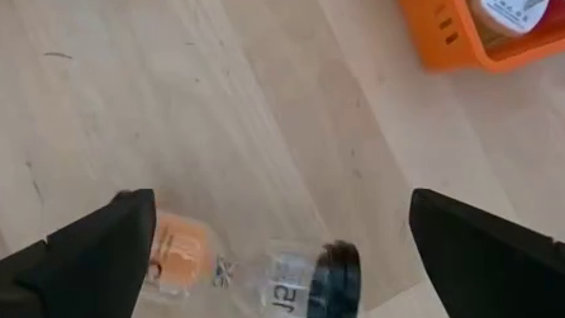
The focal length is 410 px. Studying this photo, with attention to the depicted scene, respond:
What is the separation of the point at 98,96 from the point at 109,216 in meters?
0.139

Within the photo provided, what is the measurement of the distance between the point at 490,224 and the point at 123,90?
177 millimetres

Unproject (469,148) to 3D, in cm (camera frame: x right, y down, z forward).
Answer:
(10.0, -0.6, 23.4)

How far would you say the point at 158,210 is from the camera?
20.3 cm

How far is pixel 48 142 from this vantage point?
19.6 cm

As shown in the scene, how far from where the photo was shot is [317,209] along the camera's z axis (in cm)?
21.7

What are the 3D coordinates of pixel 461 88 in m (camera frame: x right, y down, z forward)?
(0.098, -0.040, 0.237)

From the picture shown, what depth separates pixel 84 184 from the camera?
19.8cm

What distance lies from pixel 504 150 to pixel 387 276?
96 mm

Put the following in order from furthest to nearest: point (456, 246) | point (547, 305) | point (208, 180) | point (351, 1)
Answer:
1. point (351, 1)
2. point (208, 180)
3. point (456, 246)
4. point (547, 305)

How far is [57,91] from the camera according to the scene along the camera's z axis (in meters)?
0.199

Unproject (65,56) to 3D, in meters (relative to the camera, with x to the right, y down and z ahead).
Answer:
(-0.113, -0.053, 0.201)

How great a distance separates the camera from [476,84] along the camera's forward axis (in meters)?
0.238

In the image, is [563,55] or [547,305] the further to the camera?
[563,55]

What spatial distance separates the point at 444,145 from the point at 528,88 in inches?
2.41

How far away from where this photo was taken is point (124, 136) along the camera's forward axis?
7.99 inches

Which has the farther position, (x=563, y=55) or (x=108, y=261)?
(x=563, y=55)

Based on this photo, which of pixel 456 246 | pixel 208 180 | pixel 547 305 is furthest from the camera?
pixel 208 180

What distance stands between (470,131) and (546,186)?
51mm

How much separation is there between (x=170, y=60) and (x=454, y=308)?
0.566 feet

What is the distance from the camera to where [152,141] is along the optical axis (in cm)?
20.5

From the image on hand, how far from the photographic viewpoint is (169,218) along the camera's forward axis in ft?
0.609

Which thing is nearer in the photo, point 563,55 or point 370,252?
point 370,252
